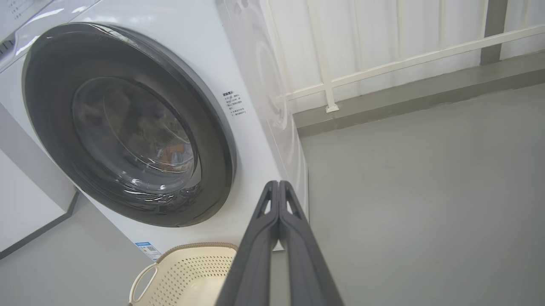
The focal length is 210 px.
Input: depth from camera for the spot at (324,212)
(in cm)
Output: Roughly 68 centimetres from the viewpoint.
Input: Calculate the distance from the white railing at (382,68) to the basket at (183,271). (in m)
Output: About 1.18 metres.
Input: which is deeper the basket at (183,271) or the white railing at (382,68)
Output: The white railing is the farther one.
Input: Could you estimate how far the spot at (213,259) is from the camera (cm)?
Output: 57 centimetres, roughly.
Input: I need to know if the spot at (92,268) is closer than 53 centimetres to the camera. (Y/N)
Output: N
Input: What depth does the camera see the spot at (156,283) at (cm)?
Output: Estimated at 55 centimetres.
